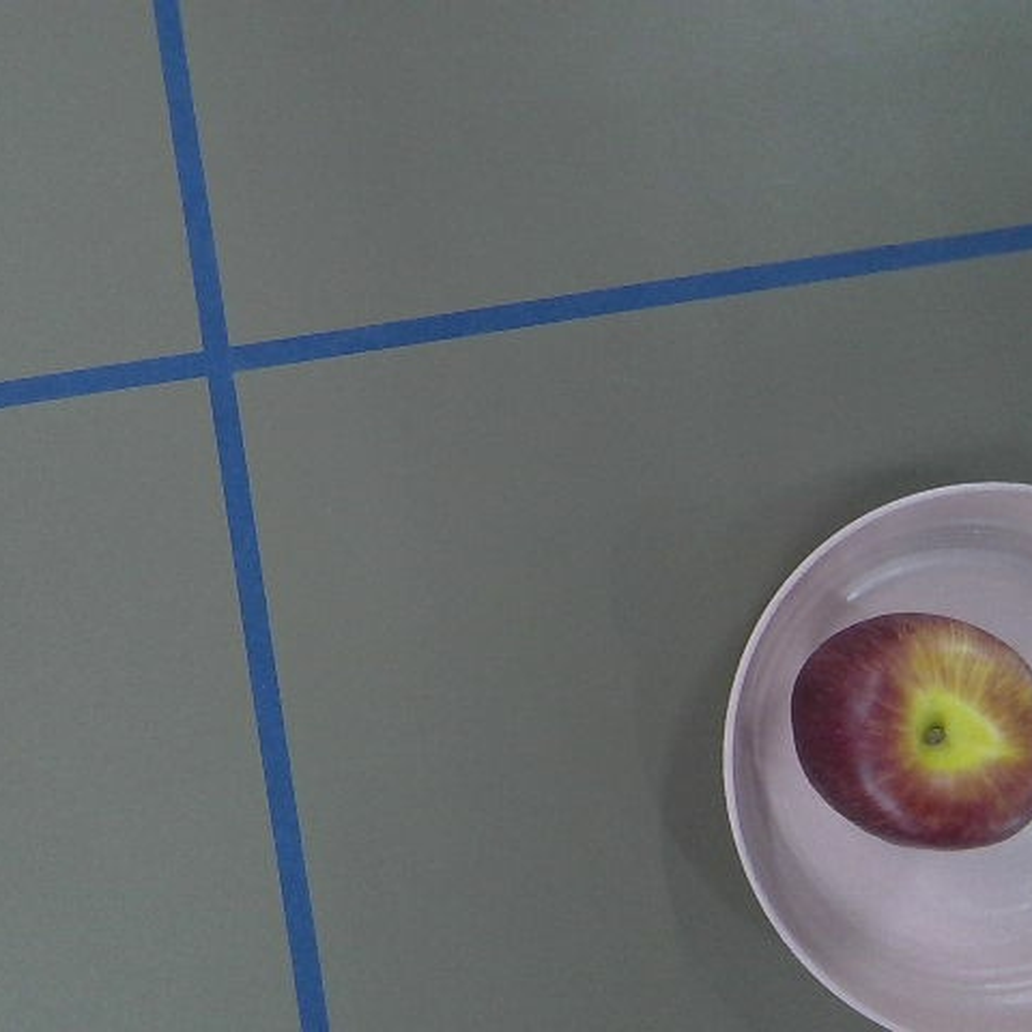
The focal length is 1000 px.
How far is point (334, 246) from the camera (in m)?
0.390
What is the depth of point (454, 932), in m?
0.371
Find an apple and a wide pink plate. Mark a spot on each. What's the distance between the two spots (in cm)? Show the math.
Apple: pixel (923, 721), depth ≈ 30.8 cm
Wide pink plate: pixel (1000, 936), depth ≈ 36.7 cm
Offset across the image ≈ 10.8 cm
Depth offset = 36.7 − 30.8 = 5.9 cm
Total distance = √(offset across the image² + depth offset²) = √(10.8² + 5.9²) = 12.3 cm
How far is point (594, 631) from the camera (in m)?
0.379
